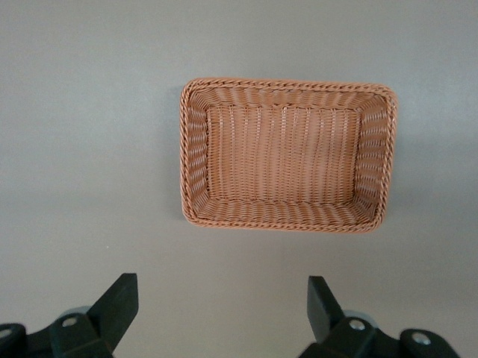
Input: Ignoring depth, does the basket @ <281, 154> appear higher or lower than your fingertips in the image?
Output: Higher.
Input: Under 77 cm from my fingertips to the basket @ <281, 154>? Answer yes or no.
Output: Yes.
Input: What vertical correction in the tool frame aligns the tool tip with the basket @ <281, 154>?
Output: Up 8.0 cm.
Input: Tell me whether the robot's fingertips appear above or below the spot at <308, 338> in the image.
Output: Above.
